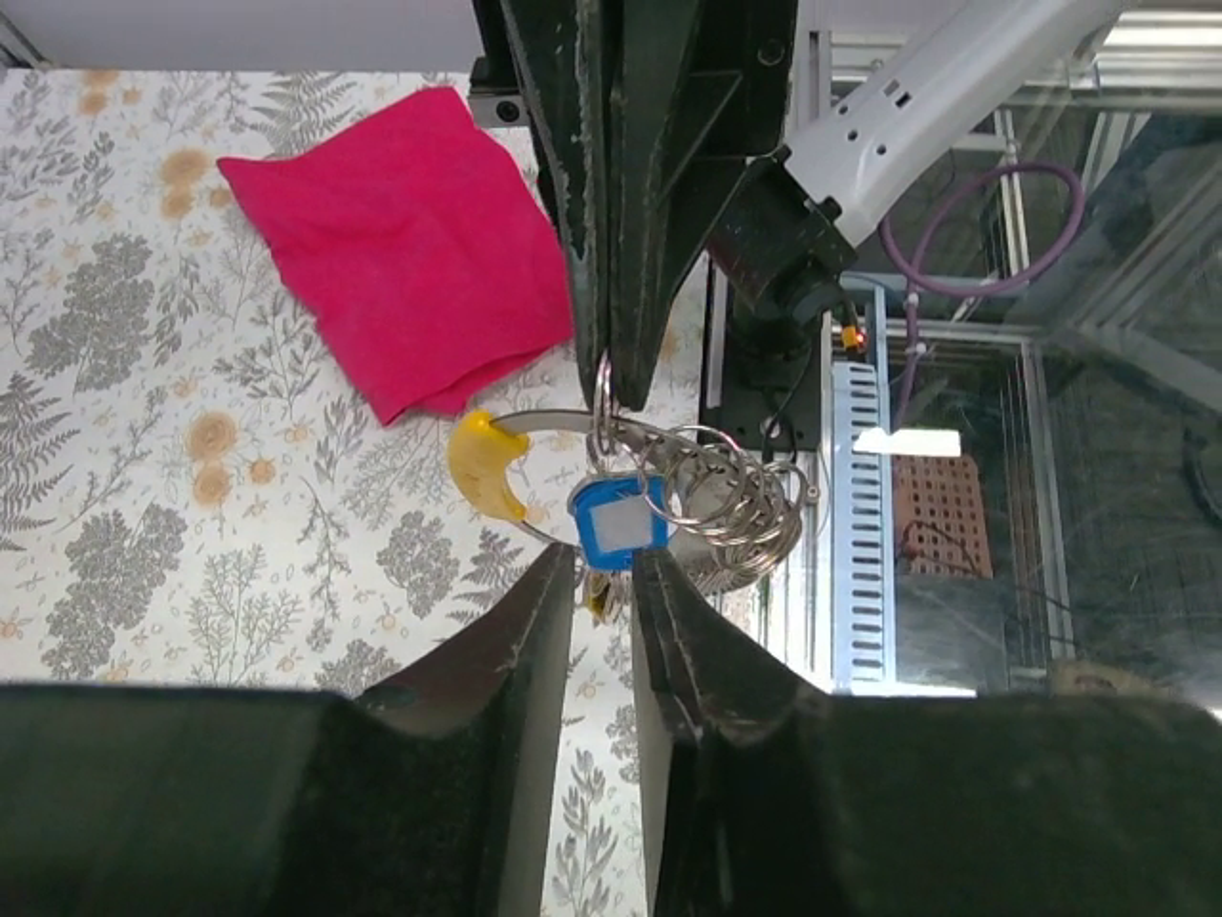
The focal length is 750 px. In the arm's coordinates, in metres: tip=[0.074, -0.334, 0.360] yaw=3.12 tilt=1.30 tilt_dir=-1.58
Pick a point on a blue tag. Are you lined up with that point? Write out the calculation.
Blue tag: at (617, 524)
Spot straight below the gripper: (599, 574)
Gap right in the image: about 0.004 m
Gap up in the image: about 0.009 m
Image right, in the arm's axes = (cos(yaw), sin(yaw)) = (cos(3.12), sin(3.12)) = (-1.000, 0.022)
Image up, in the arm's axes = (-sin(yaw), cos(yaw)) = (-0.022, -1.000)
Move = gap right * image right + gap up * image up = 0.004 * (-1.000, 0.022) + 0.009 * (-0.022, -1.000) = (-0.004, -0.009) m
New position = tip + move = (0.074, -0.334) + (-0.004, -0.009) = (0.070, -0.343) m
Length of the move = sqrt((-0.004)^2 + (-0.009)^2) = 0.010 m
Lined up (within 0.02 m)? 0.010 < 0.02, so yes
